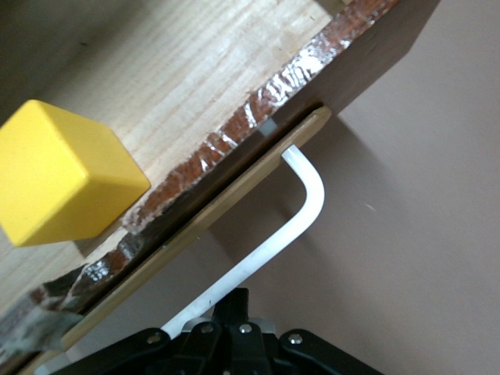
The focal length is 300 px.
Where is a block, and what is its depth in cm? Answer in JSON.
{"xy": [70, 179], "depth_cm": 12.6}
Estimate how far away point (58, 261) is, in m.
0.183
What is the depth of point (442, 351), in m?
0.251
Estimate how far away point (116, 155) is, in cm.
16.1
